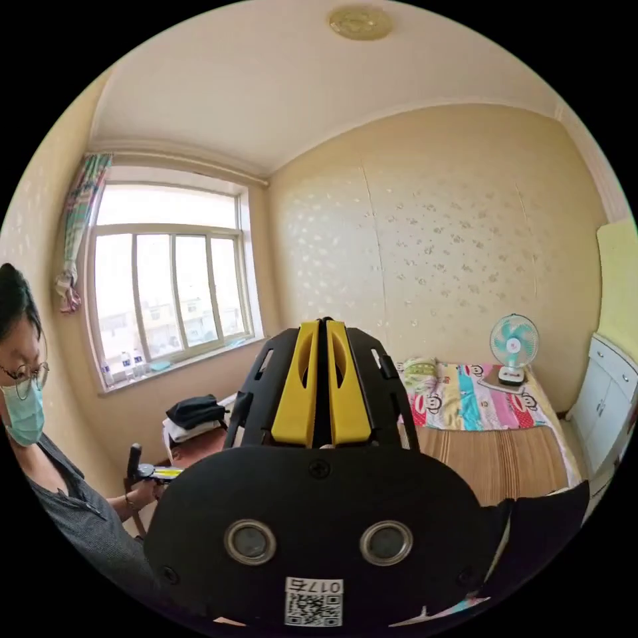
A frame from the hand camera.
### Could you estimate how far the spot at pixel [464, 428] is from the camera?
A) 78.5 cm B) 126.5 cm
A) 78.5 cm

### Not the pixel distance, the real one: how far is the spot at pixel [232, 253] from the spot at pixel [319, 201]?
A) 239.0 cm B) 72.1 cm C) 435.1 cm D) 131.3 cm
D) 131.3 cm

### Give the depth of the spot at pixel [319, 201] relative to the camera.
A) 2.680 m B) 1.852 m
B) 1.852 m

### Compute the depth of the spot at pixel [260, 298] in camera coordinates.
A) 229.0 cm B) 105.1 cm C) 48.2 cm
A) 229.0 cm

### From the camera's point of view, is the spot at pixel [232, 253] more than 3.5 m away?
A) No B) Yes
A) No

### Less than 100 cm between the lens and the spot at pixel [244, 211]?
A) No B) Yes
A) No

